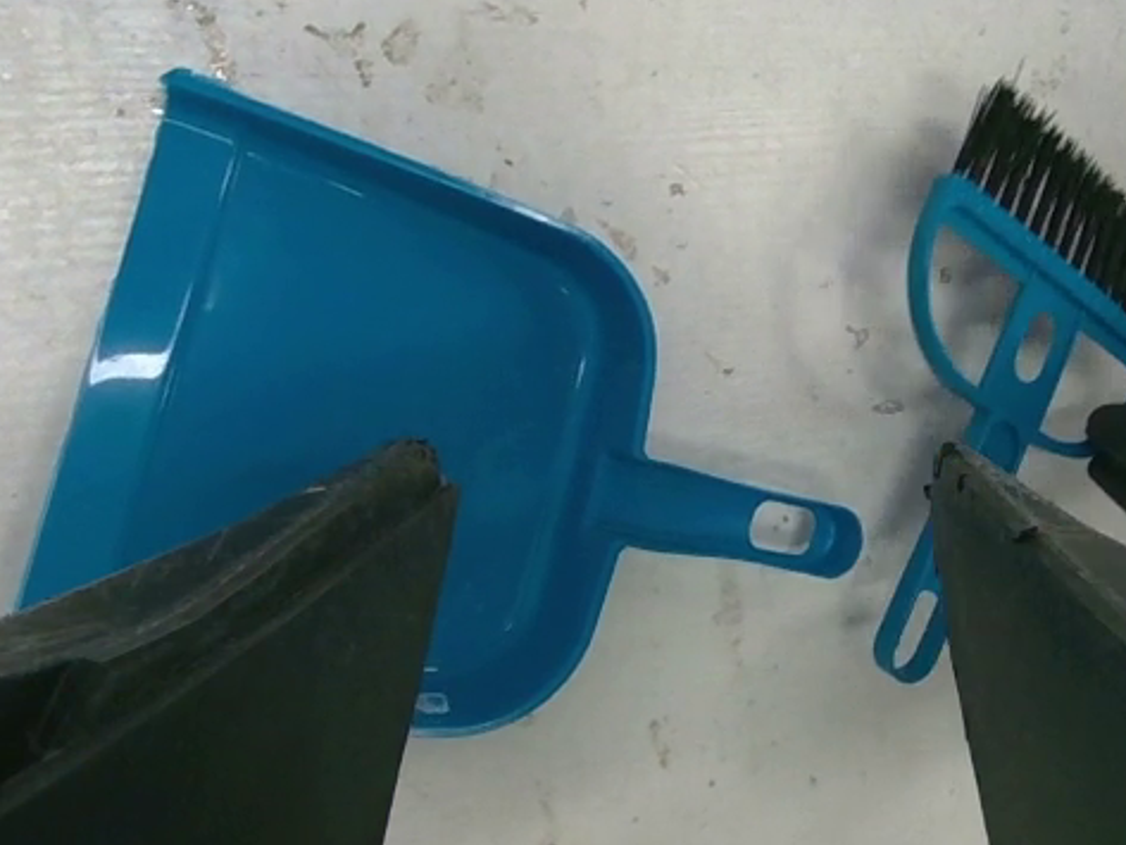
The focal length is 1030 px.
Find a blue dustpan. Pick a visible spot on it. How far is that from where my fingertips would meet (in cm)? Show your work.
Where the fingertips would meet: at (682, 461), depth: about 14.9 cm
Blue dustpan: at (355, 305), depth: about 22.9 cm
Forward = object depth - fingertip depth = 22.9 - 14.9 = 8.0 cm
Right of the fingertips: about -7.6 cm
Down from the fingertips: about -2.5 cm
Straight-line distance = sqrt(forward^2 + right^2 + down^2) = sqrt(8.0^2 + (-7.6)^2 + (-2.5)^2) = 11.3 cm
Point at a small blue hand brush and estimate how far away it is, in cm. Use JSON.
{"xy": [1029, 201], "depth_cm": 28.5}
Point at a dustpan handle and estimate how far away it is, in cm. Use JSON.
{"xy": [662, 508], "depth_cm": 25.2}
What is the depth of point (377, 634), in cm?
11.9
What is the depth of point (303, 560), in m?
0.10
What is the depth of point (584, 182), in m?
0.26
